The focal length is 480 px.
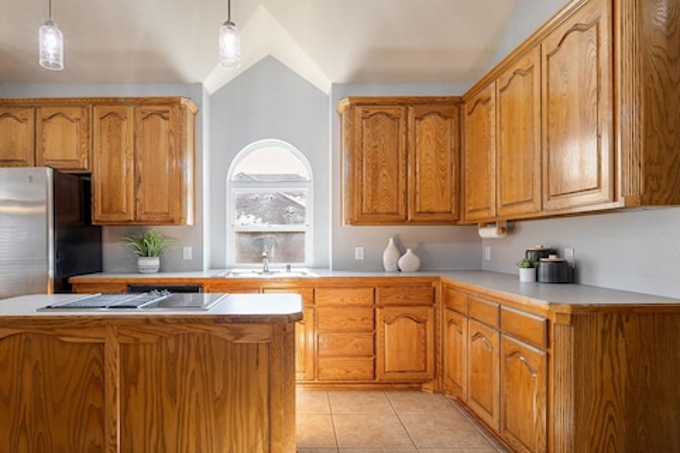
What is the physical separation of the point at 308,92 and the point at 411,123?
1.11 metres

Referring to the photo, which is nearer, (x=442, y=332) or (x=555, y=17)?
(x=555, y=17)

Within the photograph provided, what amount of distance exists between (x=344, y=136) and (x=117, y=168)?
1921mm

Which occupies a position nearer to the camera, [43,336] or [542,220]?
[43,336]

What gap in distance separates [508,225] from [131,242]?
3.26 metres

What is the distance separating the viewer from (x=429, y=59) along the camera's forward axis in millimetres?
4225

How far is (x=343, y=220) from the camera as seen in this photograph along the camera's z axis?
4.19m

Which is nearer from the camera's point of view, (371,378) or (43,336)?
(43,336)

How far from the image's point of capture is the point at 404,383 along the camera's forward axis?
3763 mm

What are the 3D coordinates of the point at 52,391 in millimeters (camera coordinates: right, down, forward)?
(-1195, 686, 1876)

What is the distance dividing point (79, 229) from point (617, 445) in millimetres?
3861

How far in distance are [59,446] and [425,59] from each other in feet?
12.5

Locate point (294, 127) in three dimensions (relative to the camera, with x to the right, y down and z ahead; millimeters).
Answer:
(-445, -938, 4582)

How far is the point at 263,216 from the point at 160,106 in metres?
1.34

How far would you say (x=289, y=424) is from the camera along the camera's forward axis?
1926 millimetres

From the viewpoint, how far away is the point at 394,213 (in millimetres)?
4093

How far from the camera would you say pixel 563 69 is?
8.62 feet

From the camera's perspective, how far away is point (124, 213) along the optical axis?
388cm

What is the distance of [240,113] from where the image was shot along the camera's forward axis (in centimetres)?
454

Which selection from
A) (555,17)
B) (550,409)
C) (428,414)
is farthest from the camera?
(428,414)

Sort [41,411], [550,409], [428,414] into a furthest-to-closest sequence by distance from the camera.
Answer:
1. [428,414]
2. [550,409]
3. [41,411]

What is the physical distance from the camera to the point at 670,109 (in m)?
2.18

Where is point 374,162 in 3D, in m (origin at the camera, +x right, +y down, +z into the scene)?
(0.29, -0.53, 4.09)
